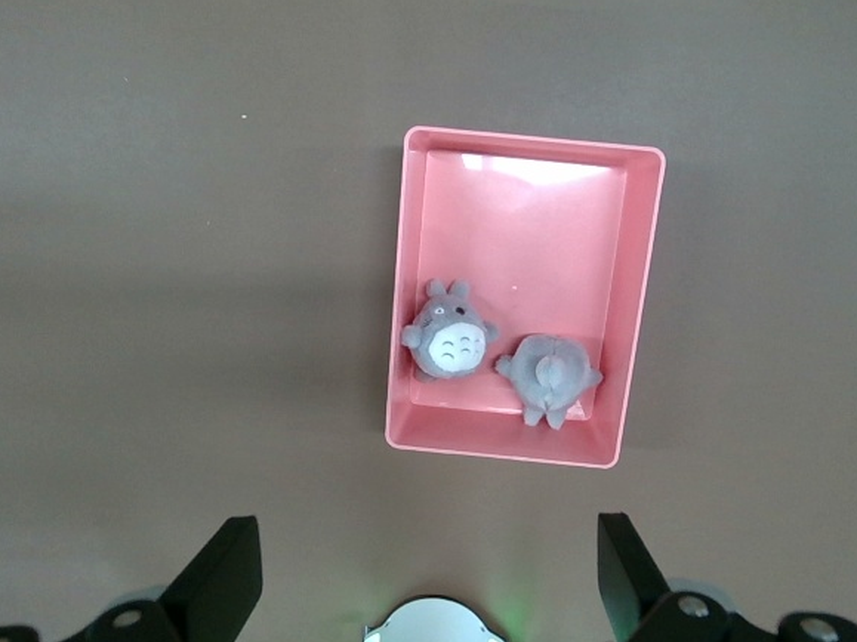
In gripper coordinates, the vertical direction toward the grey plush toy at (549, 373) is down.
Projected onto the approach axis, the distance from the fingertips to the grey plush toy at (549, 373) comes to 0.411 metres.
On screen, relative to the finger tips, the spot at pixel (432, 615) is lower.
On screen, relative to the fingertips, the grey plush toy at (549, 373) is higher.
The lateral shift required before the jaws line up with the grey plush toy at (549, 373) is 0.099 metres right.
